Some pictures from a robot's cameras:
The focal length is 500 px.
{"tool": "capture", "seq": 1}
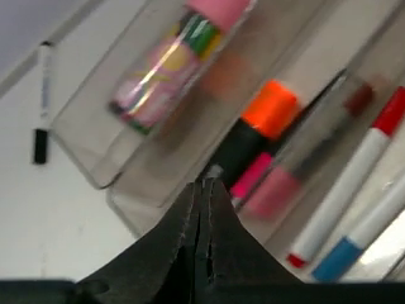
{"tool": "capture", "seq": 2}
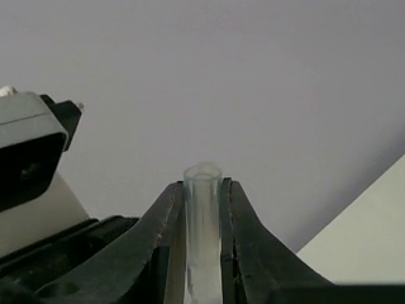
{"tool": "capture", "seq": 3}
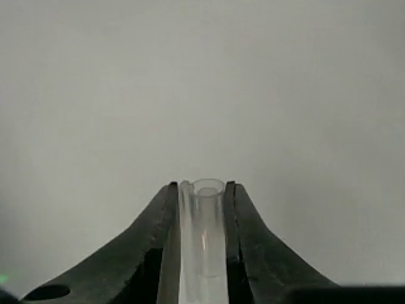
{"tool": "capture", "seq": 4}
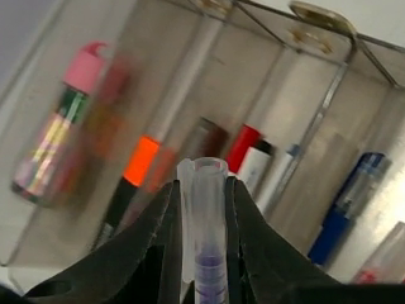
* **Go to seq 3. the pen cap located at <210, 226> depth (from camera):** 15.1 cm.
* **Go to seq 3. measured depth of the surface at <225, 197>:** 13.1 cm.
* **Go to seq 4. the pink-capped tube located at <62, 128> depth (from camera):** 38.1 cm.
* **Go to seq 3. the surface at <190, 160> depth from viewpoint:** 31.8 cm.
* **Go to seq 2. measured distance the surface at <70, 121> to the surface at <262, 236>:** 11.6 cm.
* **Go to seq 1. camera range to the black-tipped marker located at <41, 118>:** 45.9 cm.
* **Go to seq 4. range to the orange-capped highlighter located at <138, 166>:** 35.4 cm.
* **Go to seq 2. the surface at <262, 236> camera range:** 10.2 cm.
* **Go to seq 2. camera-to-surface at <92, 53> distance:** 56.3 cm.
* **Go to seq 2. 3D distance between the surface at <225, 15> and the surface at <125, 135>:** 18.2 cm.
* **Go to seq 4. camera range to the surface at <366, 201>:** 26.5 cm.
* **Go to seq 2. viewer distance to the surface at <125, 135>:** 59.8 cm.
